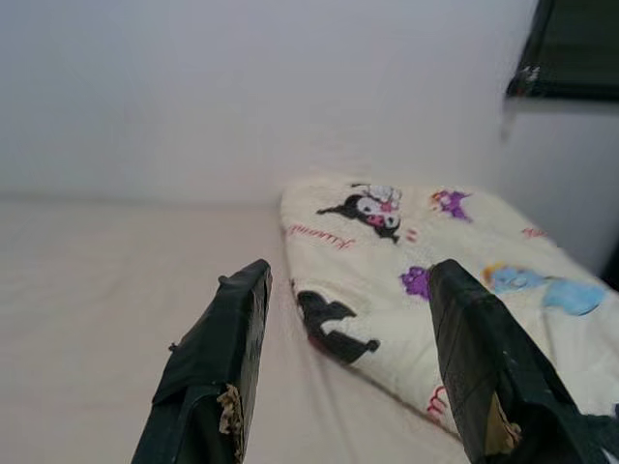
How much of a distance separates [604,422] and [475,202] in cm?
65.5

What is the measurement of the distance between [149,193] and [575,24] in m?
1.100

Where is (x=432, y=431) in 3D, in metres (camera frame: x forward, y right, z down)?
(0.505, 0.161, 0.264)

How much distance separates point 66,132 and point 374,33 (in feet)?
2.468

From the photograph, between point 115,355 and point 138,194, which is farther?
point 138,194

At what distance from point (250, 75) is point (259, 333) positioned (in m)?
0.901

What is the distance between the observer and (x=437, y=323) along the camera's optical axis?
0.099m

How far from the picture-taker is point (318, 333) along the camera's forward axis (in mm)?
589

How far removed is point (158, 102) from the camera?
913 millimetres

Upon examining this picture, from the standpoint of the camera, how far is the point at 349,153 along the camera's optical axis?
101.3 cm

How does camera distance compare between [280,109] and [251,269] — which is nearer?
[251,269]

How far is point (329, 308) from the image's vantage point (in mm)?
628

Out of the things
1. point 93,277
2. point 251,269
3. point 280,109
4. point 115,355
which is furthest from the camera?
point 280,109

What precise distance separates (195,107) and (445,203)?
2.175 ft

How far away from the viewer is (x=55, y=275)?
0.759m

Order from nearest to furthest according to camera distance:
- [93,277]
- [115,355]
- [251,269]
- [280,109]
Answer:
[251,269] < [115,355] < [93,277] < [280,109]

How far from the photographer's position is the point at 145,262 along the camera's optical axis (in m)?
0.797

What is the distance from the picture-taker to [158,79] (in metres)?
0.891

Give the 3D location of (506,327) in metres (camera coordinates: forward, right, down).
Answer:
(0.074, 0.038, 0.019)

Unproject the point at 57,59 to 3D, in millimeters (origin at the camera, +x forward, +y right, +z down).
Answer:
(860, -547, -367)

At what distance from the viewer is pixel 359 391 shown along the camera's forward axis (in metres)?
0.555

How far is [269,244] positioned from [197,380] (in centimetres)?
81.8
